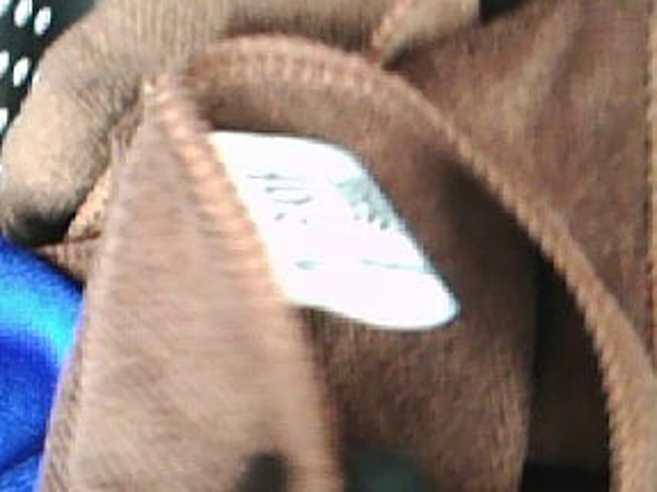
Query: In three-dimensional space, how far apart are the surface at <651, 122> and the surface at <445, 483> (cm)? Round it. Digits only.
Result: 6
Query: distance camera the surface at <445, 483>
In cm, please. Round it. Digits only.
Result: 14
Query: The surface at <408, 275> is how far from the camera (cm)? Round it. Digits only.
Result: 14
